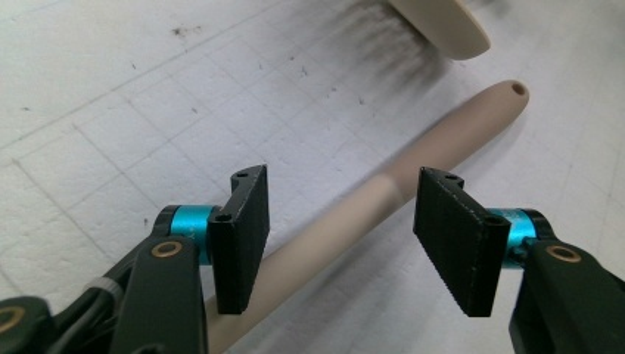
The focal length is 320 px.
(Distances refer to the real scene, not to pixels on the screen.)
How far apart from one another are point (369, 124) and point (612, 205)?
0.452ft

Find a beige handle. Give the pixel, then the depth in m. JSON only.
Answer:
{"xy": [383, 199], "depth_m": 0.109}

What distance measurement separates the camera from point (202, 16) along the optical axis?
152 mm

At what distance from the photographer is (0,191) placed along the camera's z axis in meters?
0.098

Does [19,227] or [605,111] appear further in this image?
[605,111]

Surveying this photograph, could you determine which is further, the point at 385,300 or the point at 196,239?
the point at 385,300

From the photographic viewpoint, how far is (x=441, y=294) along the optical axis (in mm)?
120

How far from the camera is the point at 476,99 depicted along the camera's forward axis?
16.1 cm

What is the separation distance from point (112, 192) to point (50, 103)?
0.043 metres

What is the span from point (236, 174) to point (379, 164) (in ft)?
0.226

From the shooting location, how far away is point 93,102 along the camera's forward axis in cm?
11.8

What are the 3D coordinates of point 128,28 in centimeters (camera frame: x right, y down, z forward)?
(-8.0, -6.4, 13.8)

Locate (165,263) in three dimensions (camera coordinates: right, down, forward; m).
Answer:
(-0.028, 0.016, 0.061)

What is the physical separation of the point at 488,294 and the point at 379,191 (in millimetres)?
46

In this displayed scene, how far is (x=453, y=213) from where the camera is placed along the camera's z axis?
0.078m

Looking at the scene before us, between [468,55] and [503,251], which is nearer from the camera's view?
[503,251]

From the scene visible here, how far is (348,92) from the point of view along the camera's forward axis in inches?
6.07

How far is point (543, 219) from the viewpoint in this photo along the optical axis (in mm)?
77
